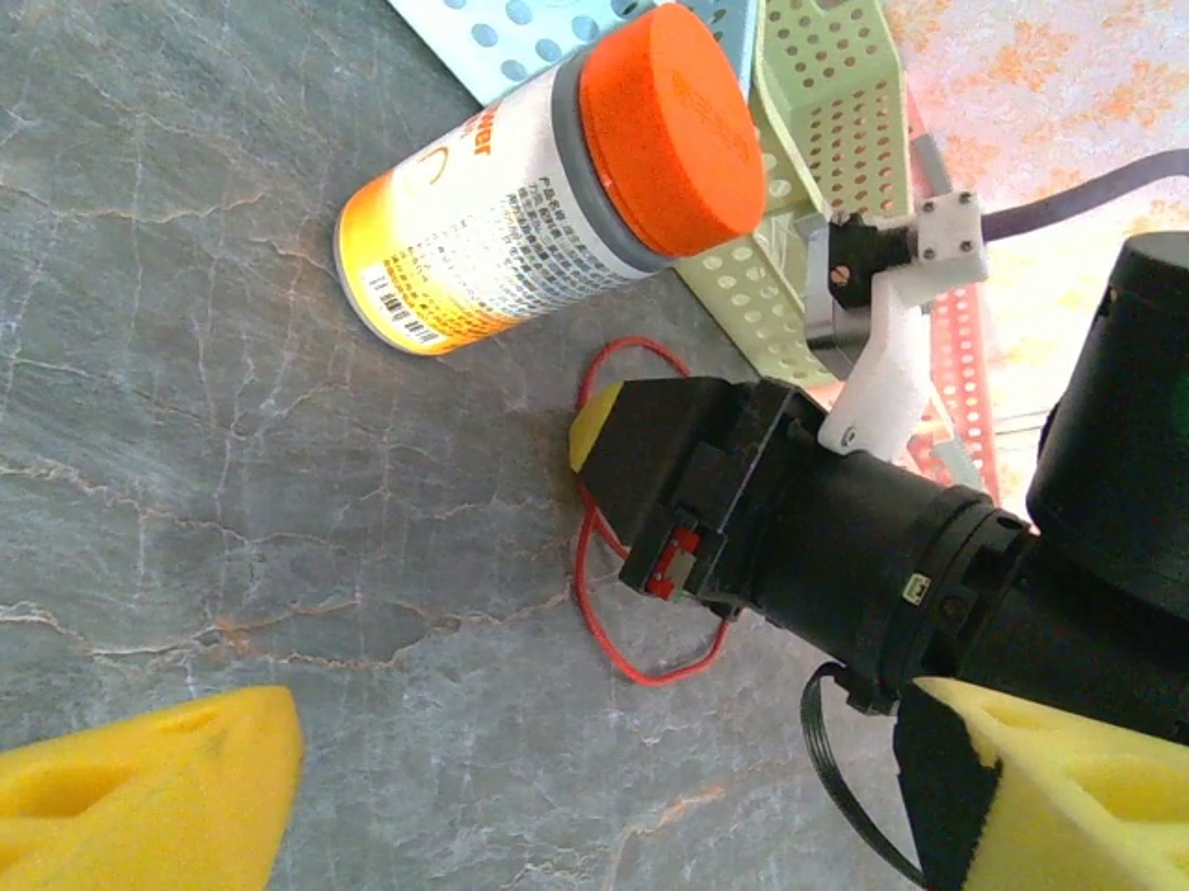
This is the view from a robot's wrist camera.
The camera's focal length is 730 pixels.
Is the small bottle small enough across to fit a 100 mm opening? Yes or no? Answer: Yes.
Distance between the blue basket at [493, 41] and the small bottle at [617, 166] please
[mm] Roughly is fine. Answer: 122 mm.
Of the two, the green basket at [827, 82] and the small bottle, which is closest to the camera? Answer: The small bottle.
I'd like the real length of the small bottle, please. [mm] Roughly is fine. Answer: 114 mm.
